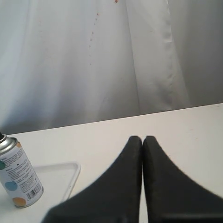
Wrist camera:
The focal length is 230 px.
Q1. For a student exercise: find the displacement, in the gripper frame, from the fingertips to the can at (16, 174). Answer in metres. Leave out the unit. Count right and down and forward as positive.
A1. (-0.220, 0.194, 0.247)

